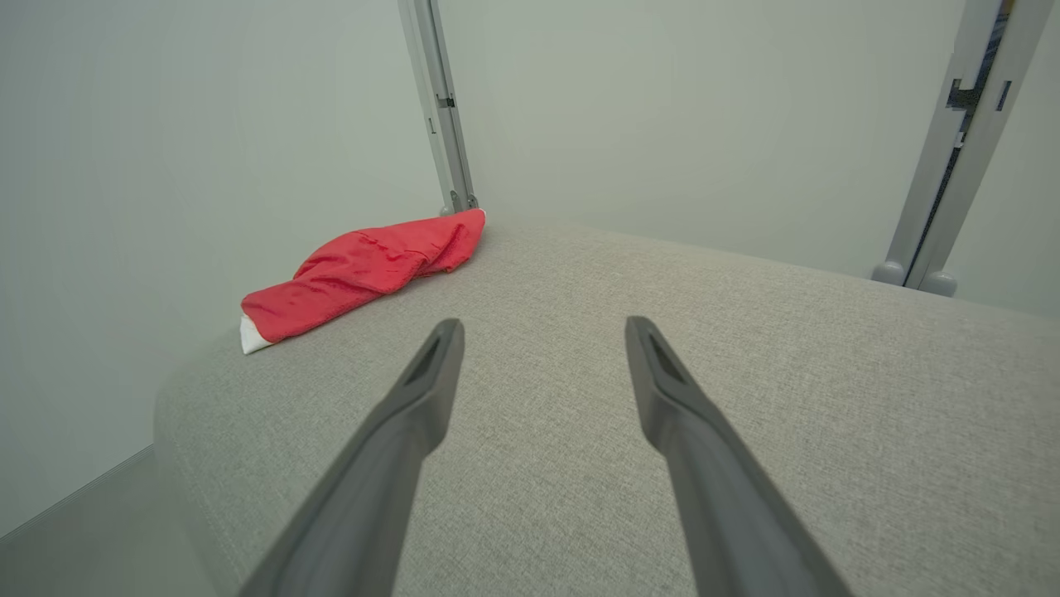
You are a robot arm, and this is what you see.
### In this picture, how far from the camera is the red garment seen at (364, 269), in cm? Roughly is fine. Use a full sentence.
In this image, the depth of the red garment seen at (364, 269) is roughly 44 centimeters.

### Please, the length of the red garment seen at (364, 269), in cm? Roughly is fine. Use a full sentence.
Based on the photo, the length of the red garment seen at (364, 269) is estimated at 29 centimeters.

